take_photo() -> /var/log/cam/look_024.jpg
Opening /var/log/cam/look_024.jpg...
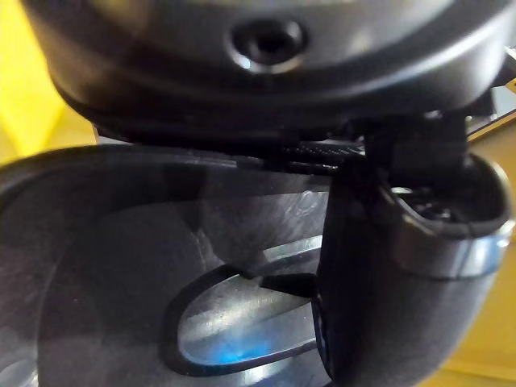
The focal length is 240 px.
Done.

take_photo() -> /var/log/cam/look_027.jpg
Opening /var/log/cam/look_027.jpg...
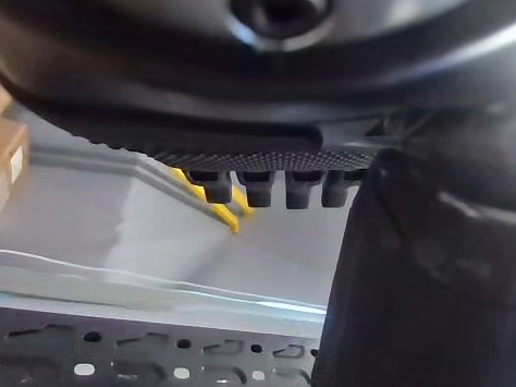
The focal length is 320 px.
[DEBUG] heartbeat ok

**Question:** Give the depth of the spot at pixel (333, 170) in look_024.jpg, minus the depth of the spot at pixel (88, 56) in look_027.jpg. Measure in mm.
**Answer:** 26

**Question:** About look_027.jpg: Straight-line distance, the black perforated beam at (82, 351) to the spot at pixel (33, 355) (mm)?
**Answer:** 26

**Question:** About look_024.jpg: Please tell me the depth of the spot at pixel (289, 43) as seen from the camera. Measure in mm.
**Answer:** 41

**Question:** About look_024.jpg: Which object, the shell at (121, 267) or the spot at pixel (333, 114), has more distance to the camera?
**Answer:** shell at (121, 267)

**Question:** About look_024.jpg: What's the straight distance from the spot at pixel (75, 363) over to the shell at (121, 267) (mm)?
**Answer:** 34

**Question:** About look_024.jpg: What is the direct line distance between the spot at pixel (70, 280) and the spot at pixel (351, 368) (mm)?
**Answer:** 82

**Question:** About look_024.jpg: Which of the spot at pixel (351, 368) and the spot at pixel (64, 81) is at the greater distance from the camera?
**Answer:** spot at pixel (351, 368)

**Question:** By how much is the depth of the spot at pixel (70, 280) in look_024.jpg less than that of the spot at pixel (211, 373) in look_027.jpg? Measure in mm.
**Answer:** 163

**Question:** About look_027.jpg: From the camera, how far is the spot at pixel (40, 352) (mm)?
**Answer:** 198

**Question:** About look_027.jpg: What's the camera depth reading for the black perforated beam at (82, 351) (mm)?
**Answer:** 207

